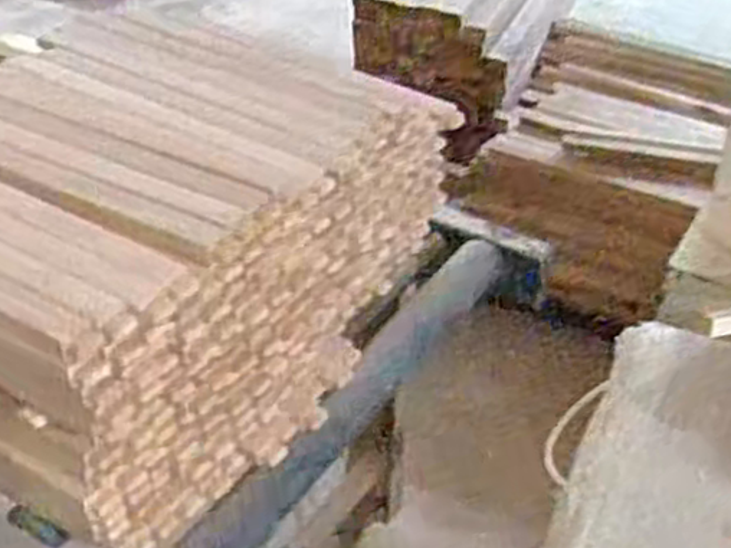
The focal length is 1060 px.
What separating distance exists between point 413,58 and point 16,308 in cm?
175.6

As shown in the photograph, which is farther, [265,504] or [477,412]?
[477,412]

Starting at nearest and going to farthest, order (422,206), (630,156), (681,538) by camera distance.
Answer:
(681,538) < (422,206) < (630,156)

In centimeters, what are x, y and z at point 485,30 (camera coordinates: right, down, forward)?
(28.6, -57.5, 251.7)

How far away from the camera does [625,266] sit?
7.723ft

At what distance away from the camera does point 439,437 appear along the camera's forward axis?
1.849m

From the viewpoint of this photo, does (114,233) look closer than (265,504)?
Yes

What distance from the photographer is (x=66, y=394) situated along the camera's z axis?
81.8cm

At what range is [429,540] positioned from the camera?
1.838 metres

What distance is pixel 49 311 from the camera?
2.692 feet

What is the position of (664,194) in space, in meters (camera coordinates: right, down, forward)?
(0.654, -0.173, 2.289)

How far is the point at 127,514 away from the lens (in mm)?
917

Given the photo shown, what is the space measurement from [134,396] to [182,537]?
0.188 metres

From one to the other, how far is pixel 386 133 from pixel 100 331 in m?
0.412

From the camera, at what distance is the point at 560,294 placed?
2.400m

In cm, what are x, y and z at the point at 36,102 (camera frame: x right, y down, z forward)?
(-34.1, -17.7, 113.0)

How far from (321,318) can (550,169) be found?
1478 millimetres

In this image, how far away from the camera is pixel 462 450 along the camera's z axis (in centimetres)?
184.0

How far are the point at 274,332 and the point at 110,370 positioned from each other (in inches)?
8.00

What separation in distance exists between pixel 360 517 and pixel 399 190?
2.893 feet

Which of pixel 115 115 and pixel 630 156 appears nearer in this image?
pixel 115 115

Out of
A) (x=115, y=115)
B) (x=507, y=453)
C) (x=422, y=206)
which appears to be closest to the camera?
(x=115, y=115)

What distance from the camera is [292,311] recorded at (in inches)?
39.02
